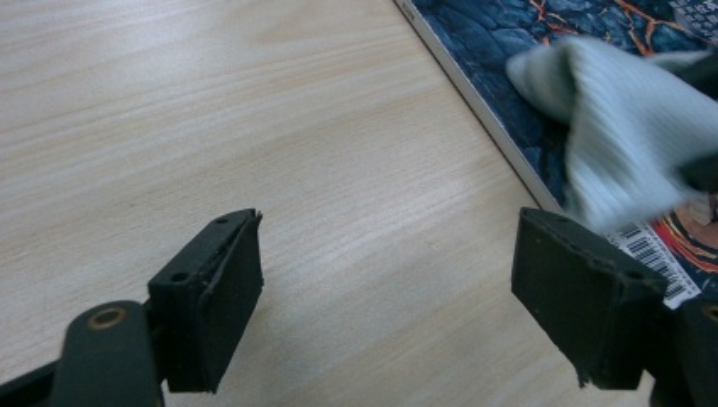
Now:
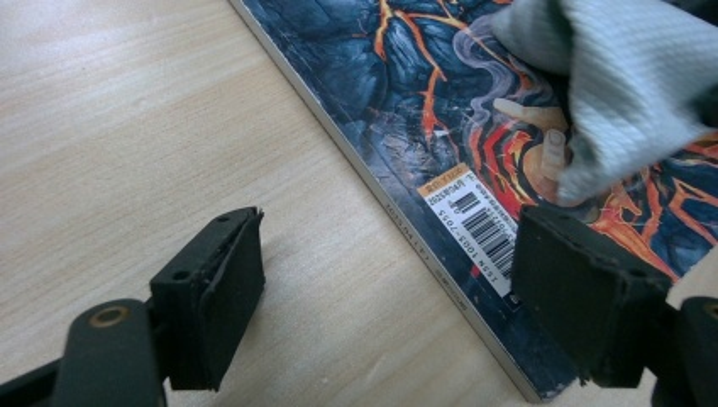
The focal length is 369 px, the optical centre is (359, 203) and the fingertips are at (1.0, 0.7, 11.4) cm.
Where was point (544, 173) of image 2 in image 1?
[693, 217]
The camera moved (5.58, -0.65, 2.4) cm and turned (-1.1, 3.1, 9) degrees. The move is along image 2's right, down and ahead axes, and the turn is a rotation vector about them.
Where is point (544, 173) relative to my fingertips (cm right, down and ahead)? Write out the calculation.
Match in image 1: (693, 217)
Lens distortion: small
With the camera's turn undone = (693, 217) rotated by (1.1, -3.1, -9) degrees = (656, 161)
Shift in x = 656 − 544 = 112 px
Pixels from centre = 656 − 359 = 297 px
Depth = (focal length × move right − pixels from centre × move ahead) ÷ shift = (369 × 5.58 − 297 × 2.4) ÷ 112 = (2059.02 − 712.8) ÷ 112 = 1346.22 ÷ 112 = 12.0 cm
Right of the camera = (x − centre x) × depth ÷ focal length = (544 − 359) × 12.0 ÷ 369 = 6.0 cm
Down from the camera = (y − centre y) × depth ÷ focal length = (173 − 203) × 12.0 ÷ 369 = -1.0 cm
Offset = (right, down, depth) − fingertips = (6.0, -1.0, 12.0) − (1.0, 0.7, 11.4) = (5.0, -1.7, 0.6) cm
If I closed now, would that point be between the fingertips? no
